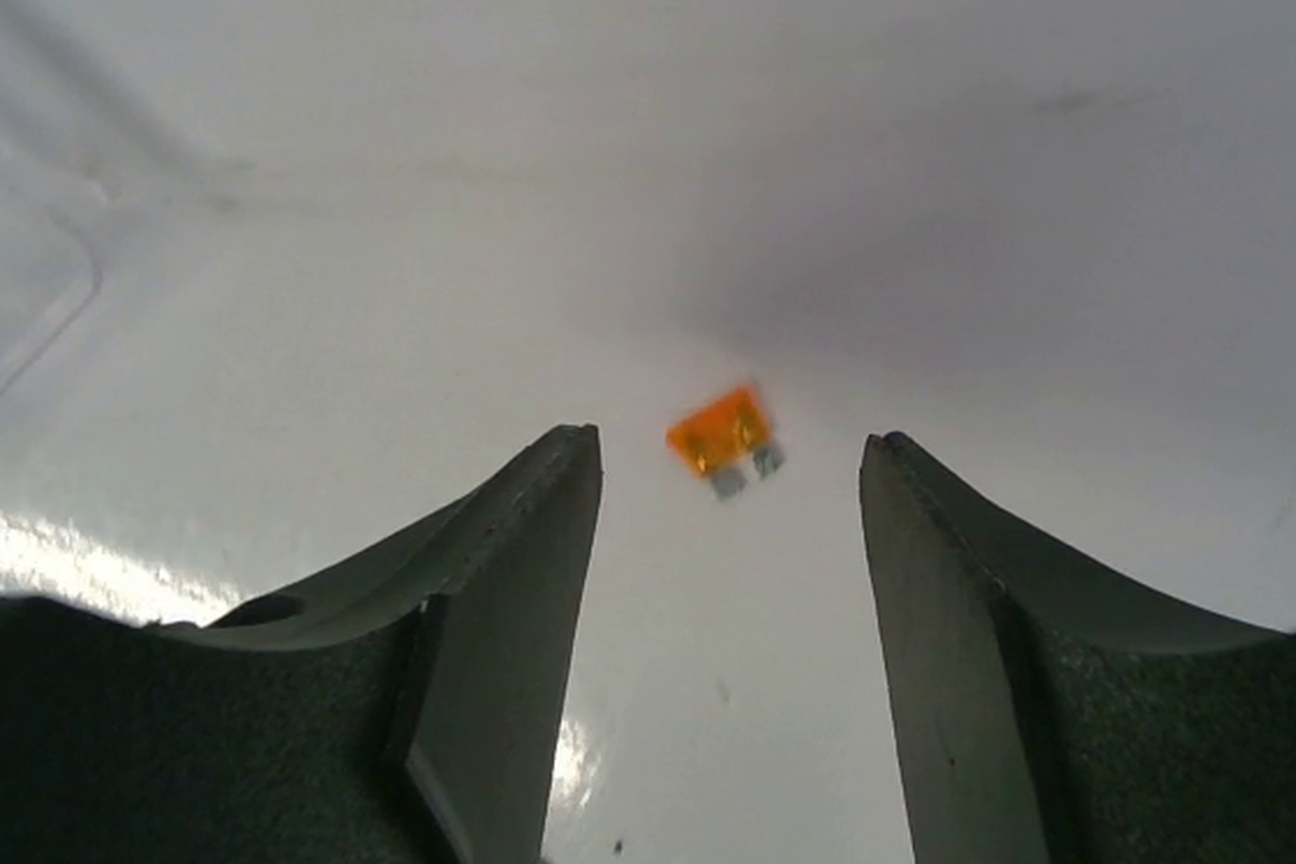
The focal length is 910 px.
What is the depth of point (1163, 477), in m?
0.19
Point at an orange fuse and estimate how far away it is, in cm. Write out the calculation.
Pixel: (731, 430)
Endpoints: (690, 467), (770, 422)
Apparent span = √((770 - 690)² + (467 - 422)²) = 92 px
Real span ≈ 1.9 cm
Distance from the camera = focal length × real span / apparent span = 910 × 1.9 / 92 = 18.8 cm
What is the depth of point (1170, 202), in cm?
17.9
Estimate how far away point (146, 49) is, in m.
0.17
